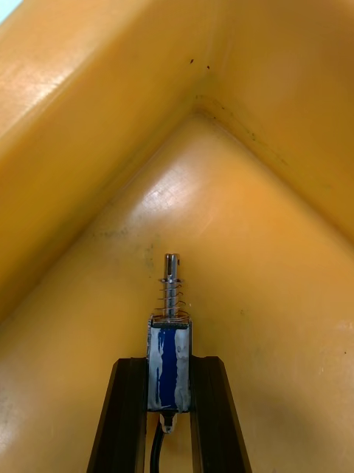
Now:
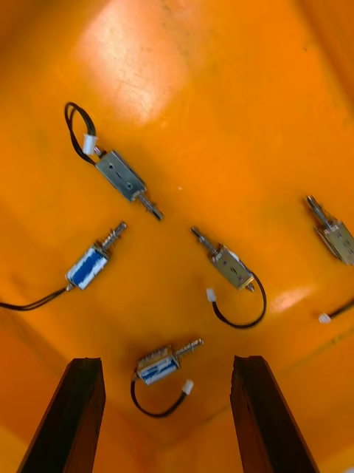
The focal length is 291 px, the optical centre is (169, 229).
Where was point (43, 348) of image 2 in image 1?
out of view
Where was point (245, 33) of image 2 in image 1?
[291, 302]
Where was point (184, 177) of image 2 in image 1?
out of view
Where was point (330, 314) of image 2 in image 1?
out of view
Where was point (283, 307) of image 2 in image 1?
out of view
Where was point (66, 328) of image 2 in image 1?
out of view
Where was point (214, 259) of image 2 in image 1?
out of view
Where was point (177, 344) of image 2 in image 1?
out of view
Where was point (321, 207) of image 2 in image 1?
out of view
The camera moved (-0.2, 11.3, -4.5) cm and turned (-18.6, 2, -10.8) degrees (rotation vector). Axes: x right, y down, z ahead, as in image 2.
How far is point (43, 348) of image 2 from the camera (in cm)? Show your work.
In image 1: out of view, so can't triangulate
Depth by eye ≈ 21.3 cm
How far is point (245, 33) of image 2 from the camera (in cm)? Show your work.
In image 1: (291, 302)
Lens distortion: small
Corrected for the turn = (291, 302) rotated by (18.6, -2, 10.8) degrees = (269, 226)
Disparity in y = 226 - 33 = 193 px
Pixels from centre = 226 - 229 = -3 px
Depth = (focal length * move down - pixels from centre * move ahead) / disparity = (291 * 11.3 - (-3) * (-4.5)) / 193 = (3288.3 - 13.5) / 193 = 3274.8 / 193 = 17.0 cm
